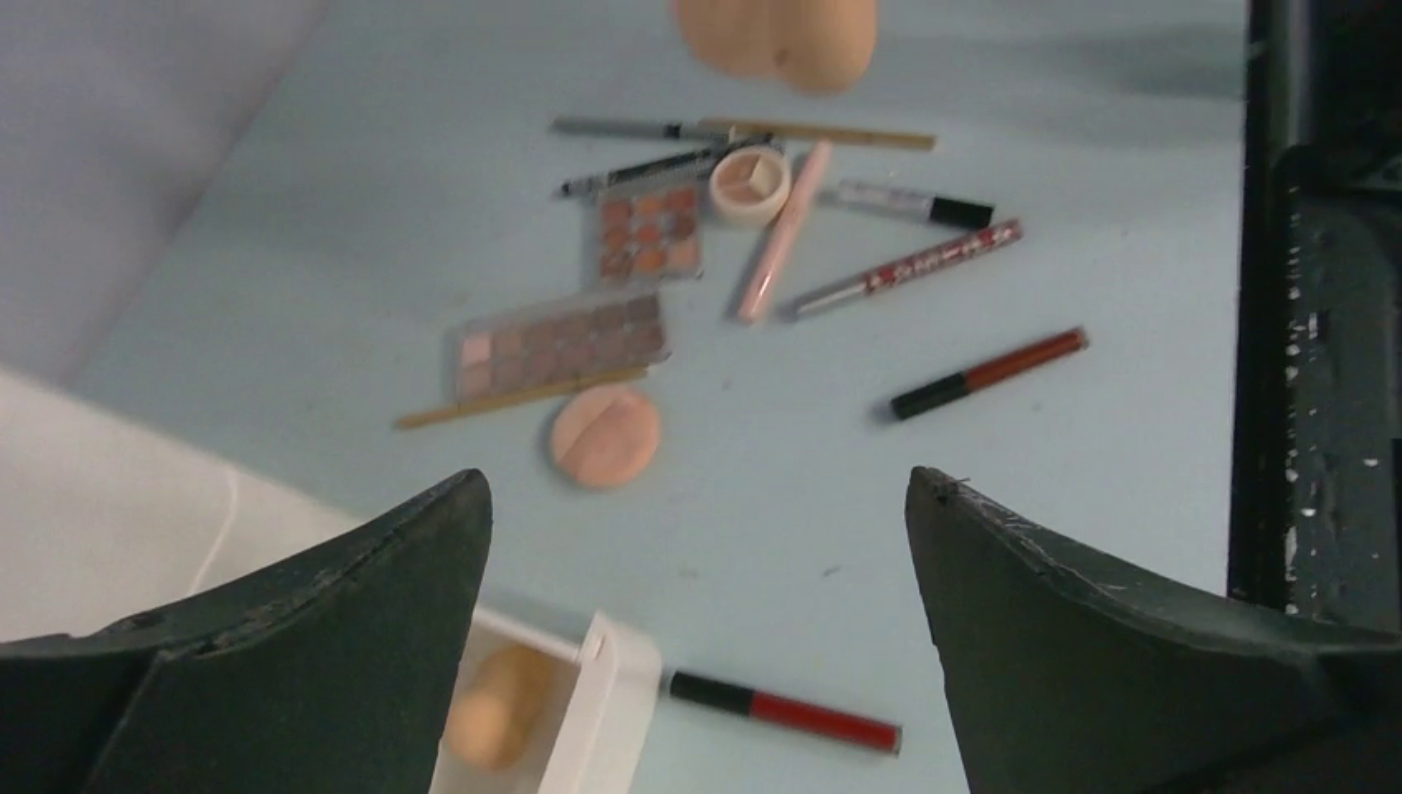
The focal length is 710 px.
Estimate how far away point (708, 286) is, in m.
0.426
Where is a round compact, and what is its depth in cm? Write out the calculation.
Location: (751, 177)
Opposite edges: (710, 186), (791, 186)
Span in pixels = 791 - 710 = 81 px
True span ≈ 5.0 cm
Depth = focal length · true span / span in pixels = 710 · 5.0 / 81 = 43.8 cm
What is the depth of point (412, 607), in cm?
10.9
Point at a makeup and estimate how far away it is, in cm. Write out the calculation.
Location: (931, 260)
Opposite edges: (791, 310), (1020, 229)
Span in pixels = √((1020 - 791)² + (310 - 229)²) = 243 px
True span ≈ 13.4 cm
Depth = focal length · true span / span in pixels = 710 · 13.4 / 243 = 39.2 cm
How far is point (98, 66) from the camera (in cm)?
47.4
